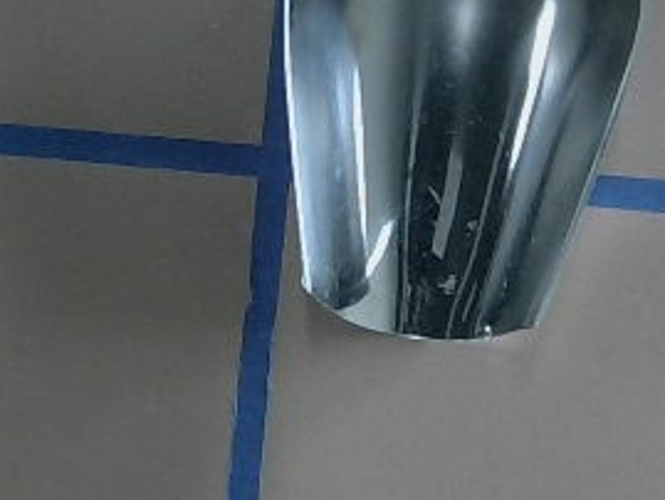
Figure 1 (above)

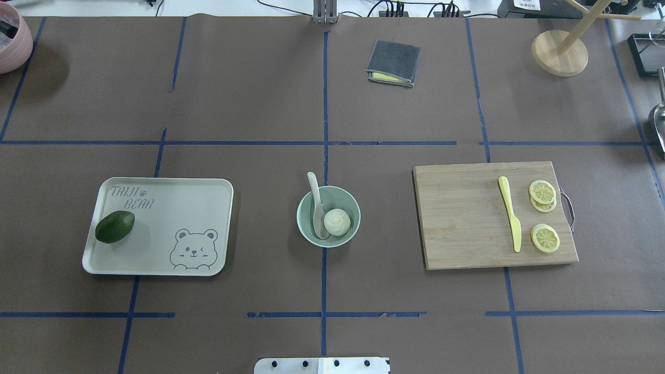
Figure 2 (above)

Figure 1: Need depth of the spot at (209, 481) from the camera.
Roughly 36.2 centimeters
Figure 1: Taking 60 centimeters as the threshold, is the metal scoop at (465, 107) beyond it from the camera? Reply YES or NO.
NO
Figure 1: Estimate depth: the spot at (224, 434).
Roughly 36.2 centimeters
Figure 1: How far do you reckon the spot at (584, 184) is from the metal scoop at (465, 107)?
Roughly 4.0 centimeters
